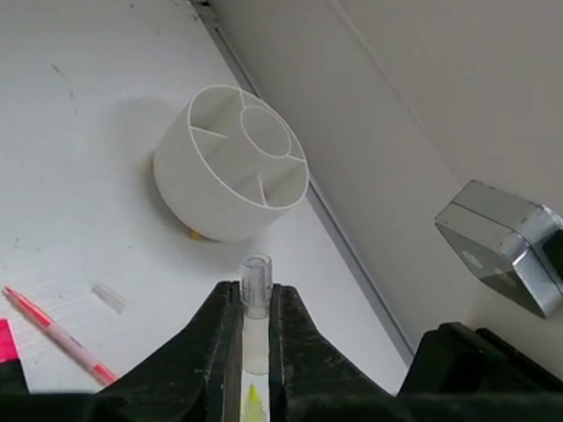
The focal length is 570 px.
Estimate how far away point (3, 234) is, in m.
0.46
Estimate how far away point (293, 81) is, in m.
0.83
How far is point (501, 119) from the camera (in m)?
0.67
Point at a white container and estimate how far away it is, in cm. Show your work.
Pixel: (228, 161)
Endpoints: (178, 217), (279, 116)
Apparent span = sqrt((279 - 178)^2 + (217 - 116)^2) = 143 px
Actual span: about 14.8 cm
Depth = focal length * actual span / apparent span = 570 * 14.8 / 143 = 59.0 cm
